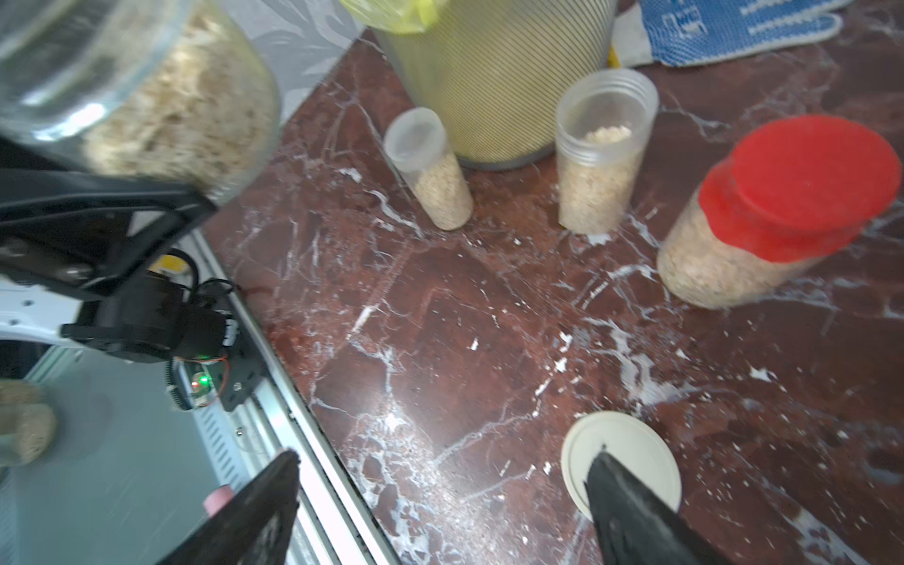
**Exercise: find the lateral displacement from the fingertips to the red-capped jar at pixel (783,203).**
0.171m to the right.

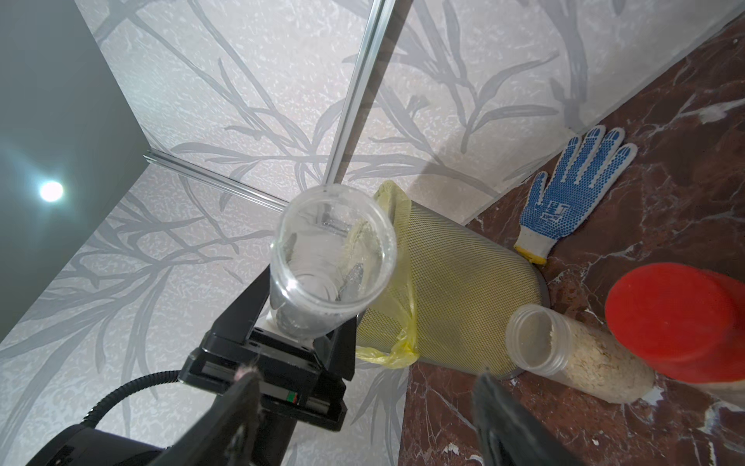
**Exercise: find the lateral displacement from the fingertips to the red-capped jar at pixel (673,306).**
0.204m to the right.

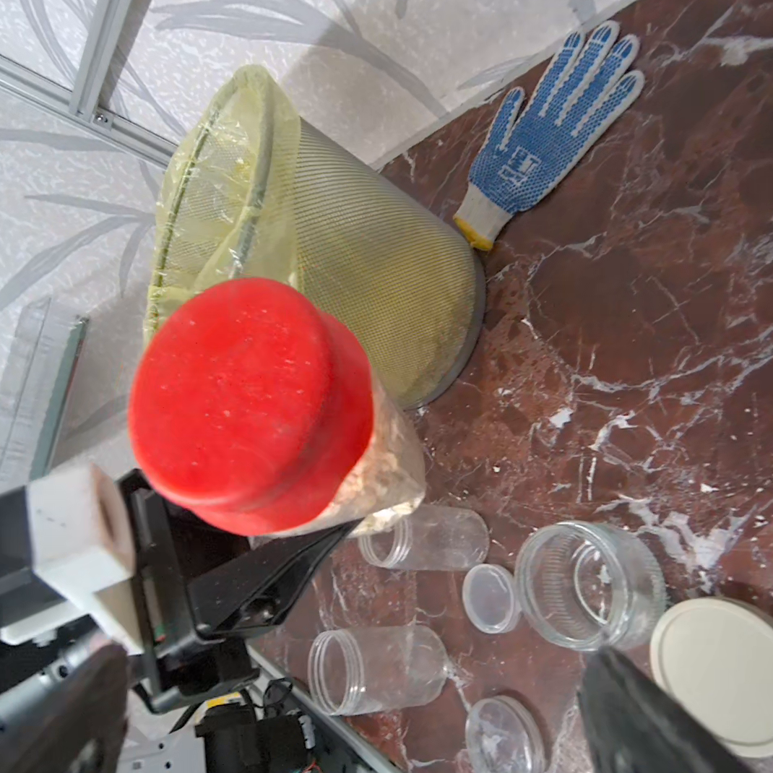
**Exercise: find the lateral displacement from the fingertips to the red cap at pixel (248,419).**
0.028m to the left.

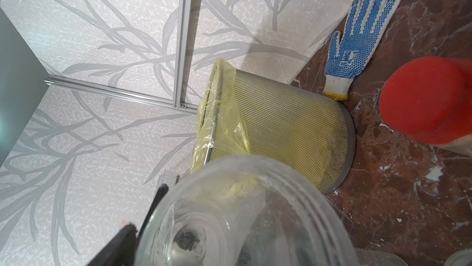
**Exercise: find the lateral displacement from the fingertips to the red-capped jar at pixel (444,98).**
0.182m to the right.

